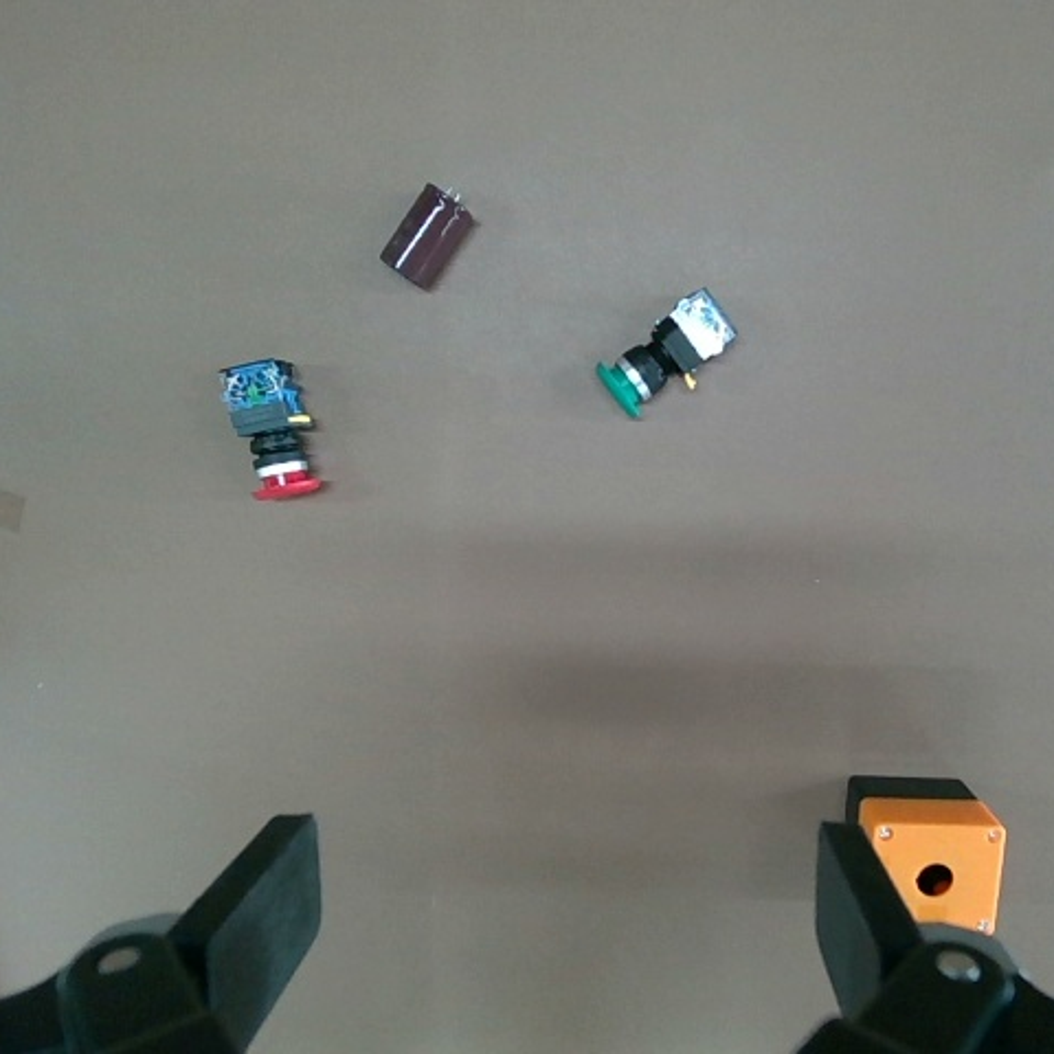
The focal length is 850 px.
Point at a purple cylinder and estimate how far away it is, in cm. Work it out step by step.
Location: (438, 220)
Edge pixels: (402, 276), (456, 195)
Size in pixels = sqrt((456 - 402)**2 + (276 - 195)**2) = 97 px
True size ~ 5.4 cm
Depth = focal length * true size / size in pixels = 850 * 5.4 / 97 = 47.3 cm
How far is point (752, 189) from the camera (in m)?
0.493
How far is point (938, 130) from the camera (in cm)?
48.7
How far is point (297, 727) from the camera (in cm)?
54.7
